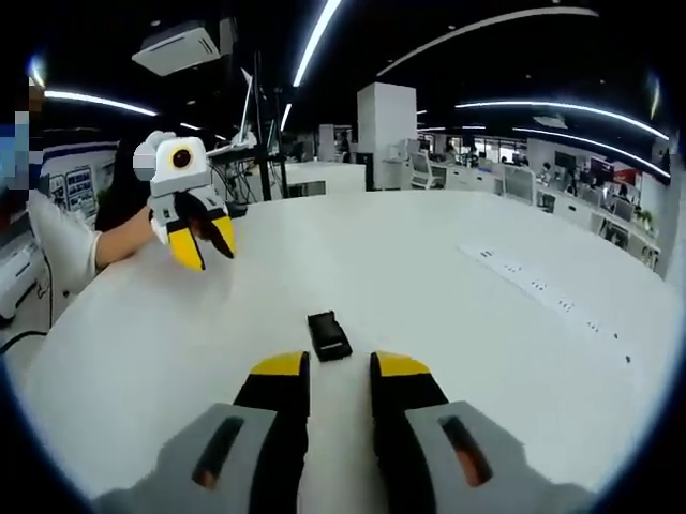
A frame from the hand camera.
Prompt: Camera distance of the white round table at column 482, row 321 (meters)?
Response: Estimated at 0.156 m.

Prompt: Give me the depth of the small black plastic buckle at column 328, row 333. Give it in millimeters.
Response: Somewhere near 139 mm.

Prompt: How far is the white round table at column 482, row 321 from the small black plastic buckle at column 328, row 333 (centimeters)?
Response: roughly 12.7 cm

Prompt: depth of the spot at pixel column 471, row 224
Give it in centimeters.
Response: That's 39.4 cm.

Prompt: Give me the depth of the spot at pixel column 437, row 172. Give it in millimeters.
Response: Somewhere near 2891 mm.

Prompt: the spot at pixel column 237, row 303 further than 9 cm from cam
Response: yes

